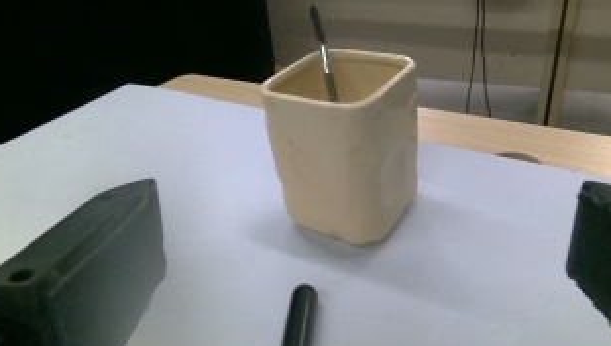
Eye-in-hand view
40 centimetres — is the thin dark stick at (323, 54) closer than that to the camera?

yes

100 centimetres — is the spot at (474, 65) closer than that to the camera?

no

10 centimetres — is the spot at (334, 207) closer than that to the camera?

no

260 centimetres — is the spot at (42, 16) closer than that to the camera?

yes

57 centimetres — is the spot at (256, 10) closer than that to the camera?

no

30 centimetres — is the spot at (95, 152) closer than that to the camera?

no

